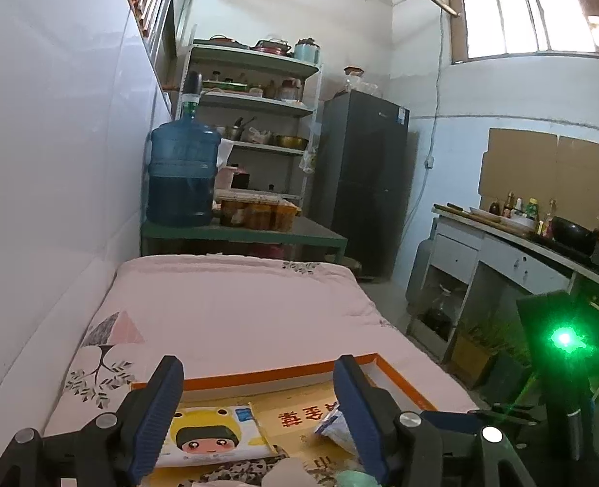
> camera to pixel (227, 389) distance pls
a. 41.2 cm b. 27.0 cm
b
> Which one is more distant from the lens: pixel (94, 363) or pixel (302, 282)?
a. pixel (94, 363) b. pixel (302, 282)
b
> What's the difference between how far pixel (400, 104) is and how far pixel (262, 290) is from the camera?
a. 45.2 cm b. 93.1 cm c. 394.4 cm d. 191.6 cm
d
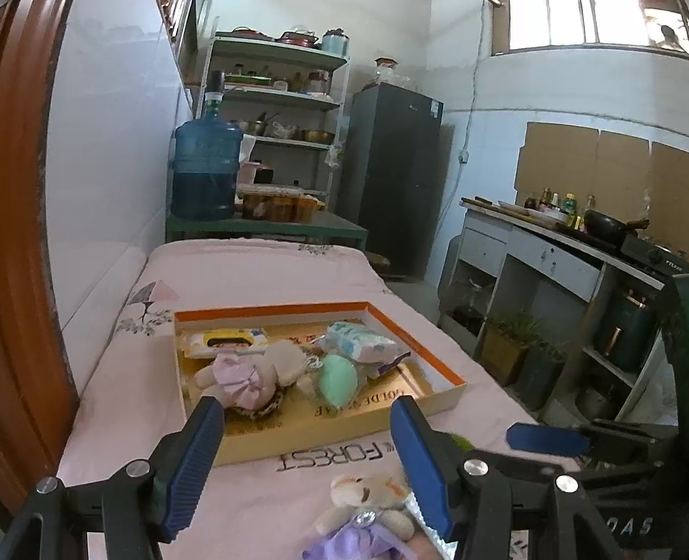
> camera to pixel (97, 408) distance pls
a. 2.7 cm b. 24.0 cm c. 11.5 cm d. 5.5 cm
b
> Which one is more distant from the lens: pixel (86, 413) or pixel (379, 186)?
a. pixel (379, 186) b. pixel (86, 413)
a
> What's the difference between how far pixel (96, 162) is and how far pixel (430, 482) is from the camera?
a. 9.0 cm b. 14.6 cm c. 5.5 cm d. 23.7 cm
d
